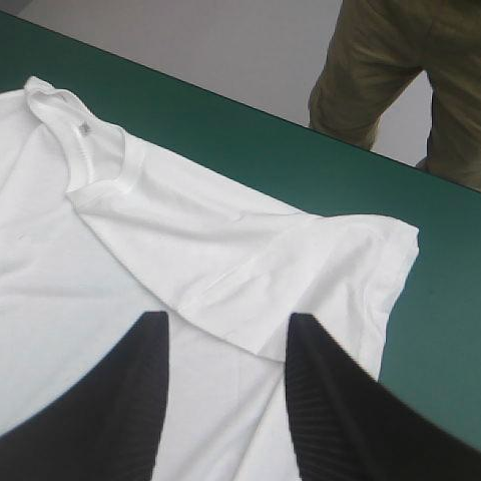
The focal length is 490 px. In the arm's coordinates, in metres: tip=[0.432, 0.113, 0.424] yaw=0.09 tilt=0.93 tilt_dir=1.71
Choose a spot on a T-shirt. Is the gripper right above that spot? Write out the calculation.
T-shirt: at (103, 260)
Going straight down, the gripper lands at: (244, 479)
Gap right in the image ≈ -0.147 m
Gap up in the image ≈ 0.201 m
Image right, in the arm's axes = (cos(yaw), sin(yaw)) = (cos(0.09), sin(0.09)) = (0.996, 0.090)
Image up, in the arm's axes = (-sin(yaw), cos(yaw)) = (-0.090, 0.996)
Move = gap right * image right + gap up * image up = -0.147 * (0.996, 0.090) + 0.201 * (-0.090, 0.996) = (-0.165, 0.187) m
New position = tip + move = (0.432, 0.113) + (-0.165, 0.187) = (0.267, 0.300) m
Distance to move = sqrt((-0.165)^2 + 0.187^2) = 0.249 m
Lined up (within 0.02 m)? 0.249 >= 0.02, so no
